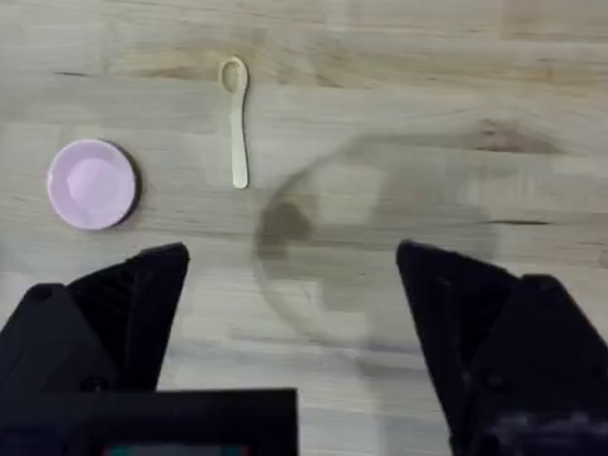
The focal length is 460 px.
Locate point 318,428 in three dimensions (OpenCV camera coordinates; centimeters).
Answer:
(1.3, 18.0, 41.9)

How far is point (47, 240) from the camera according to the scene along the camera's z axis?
41.3cm

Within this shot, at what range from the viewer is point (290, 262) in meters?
0.41

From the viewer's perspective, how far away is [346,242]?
403mm

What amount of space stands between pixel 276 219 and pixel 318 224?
37 millimetres

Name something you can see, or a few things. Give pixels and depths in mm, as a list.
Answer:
- spoon (236, 120): 392 mm

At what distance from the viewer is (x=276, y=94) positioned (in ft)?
1.29

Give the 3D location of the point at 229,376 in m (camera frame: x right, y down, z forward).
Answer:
(-0.067, 0.134, 0.418)

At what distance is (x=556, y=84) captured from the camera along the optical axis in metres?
0.39

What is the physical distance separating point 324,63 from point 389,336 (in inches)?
9.48

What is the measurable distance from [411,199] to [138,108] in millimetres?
249

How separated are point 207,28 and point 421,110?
194 millimetres

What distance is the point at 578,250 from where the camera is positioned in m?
0.40

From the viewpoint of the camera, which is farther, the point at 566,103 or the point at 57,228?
the point at 57,228

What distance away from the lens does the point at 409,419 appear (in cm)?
41.5

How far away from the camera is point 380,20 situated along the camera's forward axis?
15.15 inches
